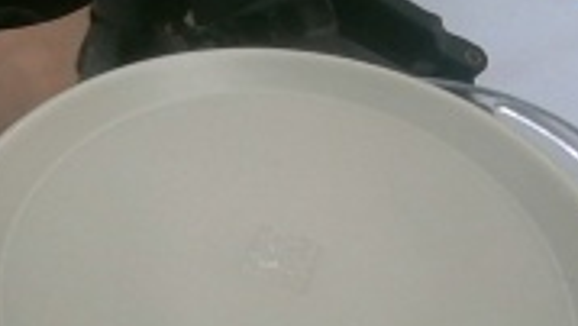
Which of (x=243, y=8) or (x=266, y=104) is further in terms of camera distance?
(x=243, y=8)

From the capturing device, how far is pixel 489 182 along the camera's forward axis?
89 mm

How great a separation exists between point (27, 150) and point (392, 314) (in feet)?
0.152

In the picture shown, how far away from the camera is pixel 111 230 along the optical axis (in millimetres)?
77

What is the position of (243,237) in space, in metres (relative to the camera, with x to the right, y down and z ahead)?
(-0.005, 0.008, 0.079)

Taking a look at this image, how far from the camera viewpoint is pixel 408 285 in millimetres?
77

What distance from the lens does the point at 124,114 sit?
0.291ft

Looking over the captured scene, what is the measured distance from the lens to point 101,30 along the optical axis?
164mm

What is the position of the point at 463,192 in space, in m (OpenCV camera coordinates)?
(0.021, 0.004, 0.088)

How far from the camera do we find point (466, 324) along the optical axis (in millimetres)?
75

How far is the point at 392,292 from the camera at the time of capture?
0.077m

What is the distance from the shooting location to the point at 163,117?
3.52 inches

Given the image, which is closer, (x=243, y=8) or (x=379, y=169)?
(x=379, y=169)

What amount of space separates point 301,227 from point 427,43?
13.3cm

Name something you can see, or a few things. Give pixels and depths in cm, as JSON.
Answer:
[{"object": "round white lid", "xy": [292, 308], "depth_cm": 7.3}]

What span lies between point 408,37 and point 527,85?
0.278 m

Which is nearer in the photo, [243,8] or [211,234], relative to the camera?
[211,234]

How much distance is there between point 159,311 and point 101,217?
0.046 ft
